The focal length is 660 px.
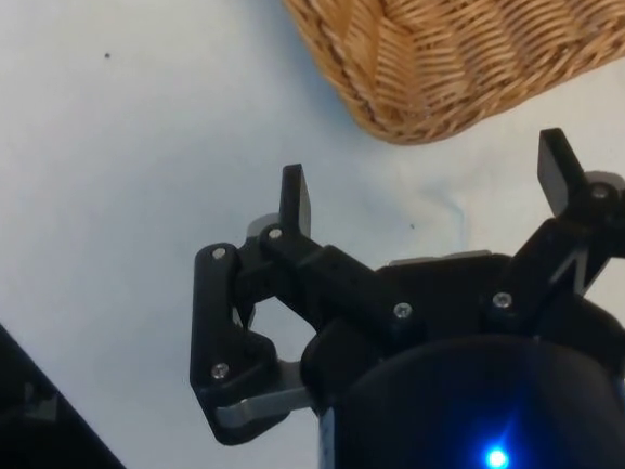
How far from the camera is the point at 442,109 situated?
32.0 centimetres

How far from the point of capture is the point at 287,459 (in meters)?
0.551

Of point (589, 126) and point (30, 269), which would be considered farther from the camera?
point (30, 269)

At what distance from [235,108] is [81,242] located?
0.452 feet

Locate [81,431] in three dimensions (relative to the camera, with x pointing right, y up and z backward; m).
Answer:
(-0.580, -0.496, -1.657)

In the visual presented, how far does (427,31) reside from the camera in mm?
337

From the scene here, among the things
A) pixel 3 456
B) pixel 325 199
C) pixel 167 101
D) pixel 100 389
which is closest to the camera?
pixel 167 101

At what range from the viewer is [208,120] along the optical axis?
377mm

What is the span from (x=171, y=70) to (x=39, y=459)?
5.338ft

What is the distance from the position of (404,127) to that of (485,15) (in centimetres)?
7.1

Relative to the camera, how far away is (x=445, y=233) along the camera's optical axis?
423 millimetres

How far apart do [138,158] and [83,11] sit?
85 millimetres

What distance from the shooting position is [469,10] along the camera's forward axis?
1.084 ft

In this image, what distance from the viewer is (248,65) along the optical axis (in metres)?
0.360

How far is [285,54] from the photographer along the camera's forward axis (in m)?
0.357

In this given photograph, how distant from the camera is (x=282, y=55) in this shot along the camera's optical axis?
0.357 meters

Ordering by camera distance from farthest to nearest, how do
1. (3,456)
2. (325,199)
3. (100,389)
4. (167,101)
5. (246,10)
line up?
1. (3,456)
2. (100,389)
3. (325,199)
4. (167,101)
5. (246,10)

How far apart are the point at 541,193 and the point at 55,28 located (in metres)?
0.292

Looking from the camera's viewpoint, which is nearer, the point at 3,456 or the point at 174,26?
the point at 174,26

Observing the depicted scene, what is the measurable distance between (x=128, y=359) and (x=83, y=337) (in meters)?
0.035

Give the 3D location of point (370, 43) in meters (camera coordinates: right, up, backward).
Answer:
(0.028, 0.091, -0.319)

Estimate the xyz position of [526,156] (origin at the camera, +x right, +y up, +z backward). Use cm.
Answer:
(12.7, 4.6, -39.3)
